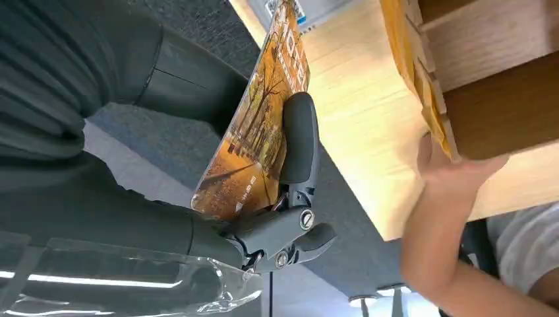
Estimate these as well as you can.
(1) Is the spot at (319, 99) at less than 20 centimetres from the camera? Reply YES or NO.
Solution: NO
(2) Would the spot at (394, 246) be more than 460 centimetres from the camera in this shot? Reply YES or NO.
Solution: NO
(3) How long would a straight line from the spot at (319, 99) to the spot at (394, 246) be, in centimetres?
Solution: 216.7 centimetres
